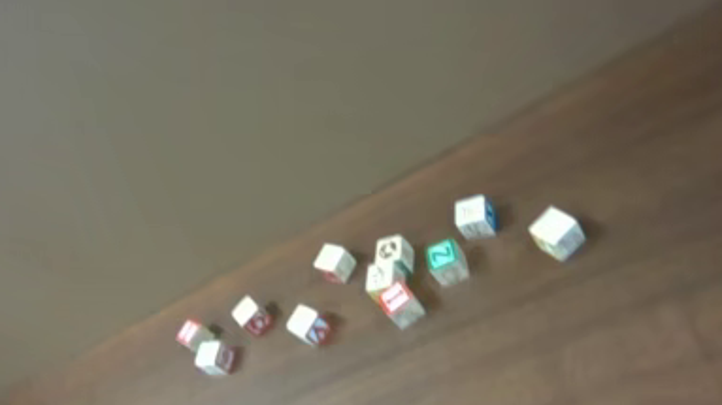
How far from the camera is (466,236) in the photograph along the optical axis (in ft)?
2.10

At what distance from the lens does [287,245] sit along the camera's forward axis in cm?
79.1

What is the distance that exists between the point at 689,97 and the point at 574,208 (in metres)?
0.15

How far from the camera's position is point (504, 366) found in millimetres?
535

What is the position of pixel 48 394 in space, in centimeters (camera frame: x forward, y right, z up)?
(87.2, -47.4, -29.1)

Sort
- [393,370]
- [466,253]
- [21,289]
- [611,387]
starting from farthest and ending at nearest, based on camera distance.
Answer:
1. [21,289]
2. [466,253]
3. [393,370]
4. [611,387]

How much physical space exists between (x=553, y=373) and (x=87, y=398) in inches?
24.87

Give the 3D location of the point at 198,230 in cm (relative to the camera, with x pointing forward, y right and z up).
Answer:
(76.6, -20.8, -3.6)

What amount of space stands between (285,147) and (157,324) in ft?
1.10

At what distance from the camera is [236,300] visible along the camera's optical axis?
0.78 metres

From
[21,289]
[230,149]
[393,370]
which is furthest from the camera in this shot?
[21,289]

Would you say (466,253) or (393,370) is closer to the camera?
(393,370)

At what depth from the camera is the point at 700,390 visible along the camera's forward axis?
0.45 metres

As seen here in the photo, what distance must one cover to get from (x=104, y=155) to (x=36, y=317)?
12.73 inches

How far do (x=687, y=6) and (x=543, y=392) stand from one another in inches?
17.00

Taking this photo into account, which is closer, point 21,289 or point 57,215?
point 57,215

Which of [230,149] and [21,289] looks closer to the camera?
[230,149]

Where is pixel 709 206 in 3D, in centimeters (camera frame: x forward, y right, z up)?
(53.4, 28.8, -0.4)

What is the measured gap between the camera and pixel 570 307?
540 mm

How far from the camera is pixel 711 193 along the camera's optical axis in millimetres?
541

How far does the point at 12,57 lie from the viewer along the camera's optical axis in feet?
1.89

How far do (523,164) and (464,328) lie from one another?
0.645 ft

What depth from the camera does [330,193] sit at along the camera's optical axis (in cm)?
75.9
